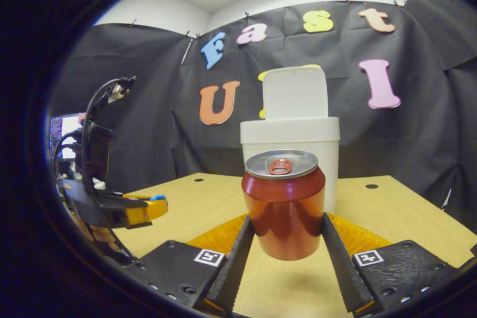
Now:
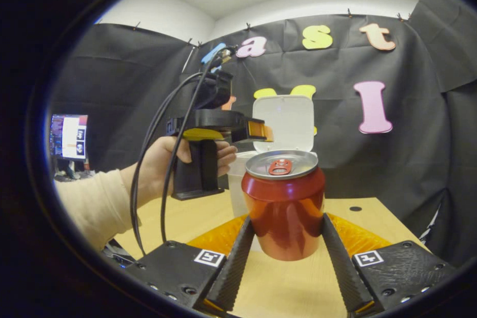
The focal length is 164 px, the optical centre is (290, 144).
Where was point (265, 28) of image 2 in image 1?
[265, 16]
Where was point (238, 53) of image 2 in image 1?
[238, 40]
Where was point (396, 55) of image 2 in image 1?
[397, 36]
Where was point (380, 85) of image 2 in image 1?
[385, 63]
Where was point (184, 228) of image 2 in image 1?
[193, 216]
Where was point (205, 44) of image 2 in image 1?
[204, 36]
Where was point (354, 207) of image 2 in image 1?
[370, 185]
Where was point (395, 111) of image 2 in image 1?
[401, 87]
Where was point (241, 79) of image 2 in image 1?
[244, 64]
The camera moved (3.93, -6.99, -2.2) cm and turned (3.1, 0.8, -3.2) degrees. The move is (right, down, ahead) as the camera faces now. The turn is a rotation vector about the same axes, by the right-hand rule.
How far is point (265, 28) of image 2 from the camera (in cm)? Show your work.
Match in image 1: (265, 16)
Lens distortion: too large to triangulate
Estimated depth ≈ 92.8 cm
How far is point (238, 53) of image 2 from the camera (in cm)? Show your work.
Match in image 1: (238, 40)
Lens distortion: too large to triangulate
Estimated depth ≈ 96.2 cm
